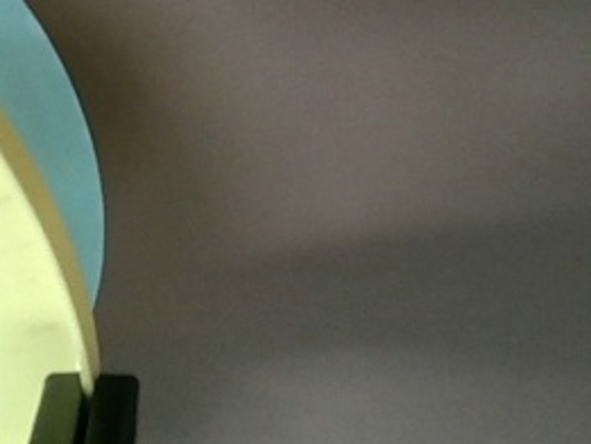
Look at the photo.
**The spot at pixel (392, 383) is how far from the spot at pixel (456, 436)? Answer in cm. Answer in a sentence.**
The actual distance between the spot at pixel (456, 436) and the spot at pixel (392, 383) is close to 1.9 centimeters.

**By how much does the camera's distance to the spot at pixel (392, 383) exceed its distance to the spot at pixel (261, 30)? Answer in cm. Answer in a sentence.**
The range offset of the spot at pixel (392, 383) beyond the spot at pixel (261, 30) is 3.5 centimeters.

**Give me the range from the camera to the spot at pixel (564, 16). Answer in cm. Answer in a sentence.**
Measured from the camera, the spot at pixel (564, 16) is 17.3 centimeters away.

